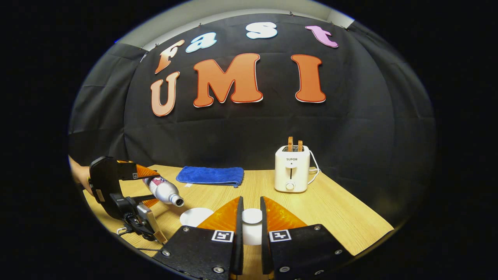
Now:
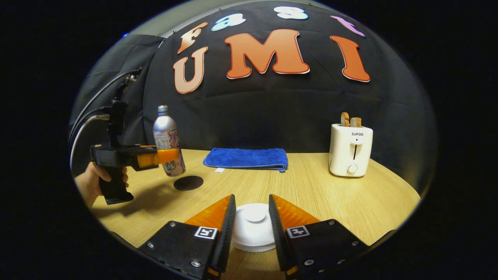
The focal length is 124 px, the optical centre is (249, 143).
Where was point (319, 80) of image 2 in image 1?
[272, 106]
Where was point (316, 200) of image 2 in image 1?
hidden
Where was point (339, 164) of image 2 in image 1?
[279, 182]
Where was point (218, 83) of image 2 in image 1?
[187, 108]
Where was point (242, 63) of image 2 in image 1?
[206, 93]
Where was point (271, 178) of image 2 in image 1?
[225, 192]
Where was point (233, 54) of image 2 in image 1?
[199, 82]
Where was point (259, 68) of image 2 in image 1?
[219, 98]
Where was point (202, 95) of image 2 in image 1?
[174, 119]
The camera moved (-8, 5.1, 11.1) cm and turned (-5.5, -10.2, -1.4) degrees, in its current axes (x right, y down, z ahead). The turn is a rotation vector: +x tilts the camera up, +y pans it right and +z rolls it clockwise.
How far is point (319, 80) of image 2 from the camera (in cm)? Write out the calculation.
In image 1: (272, 106)
Lens distortion: too large to triangulate
Depth by eye ≈ 37.9 cm
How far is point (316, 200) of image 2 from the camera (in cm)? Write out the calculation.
In image 1: hidden, so can't triangulate
Depth by eye ≈ 21.1 cm
